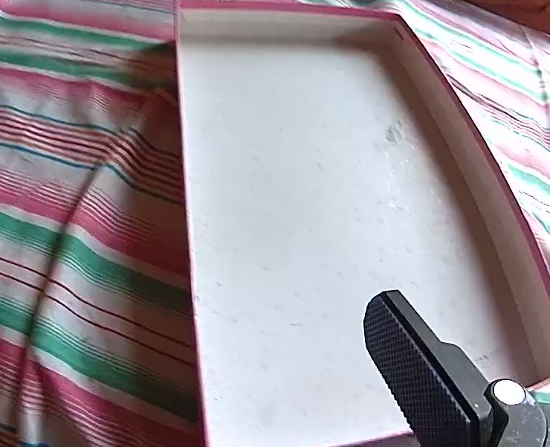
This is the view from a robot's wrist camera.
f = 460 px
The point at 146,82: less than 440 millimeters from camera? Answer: yes
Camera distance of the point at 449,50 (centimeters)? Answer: The camera is 39.6 centimeters from the point at 449,50.
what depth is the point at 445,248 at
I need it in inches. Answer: Maybe 10.1 inches.
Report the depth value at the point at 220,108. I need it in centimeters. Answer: Looks like 28.5 centimeters.
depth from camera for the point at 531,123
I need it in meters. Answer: The depth is 0.364 meters.
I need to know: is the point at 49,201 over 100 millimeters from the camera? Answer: yes
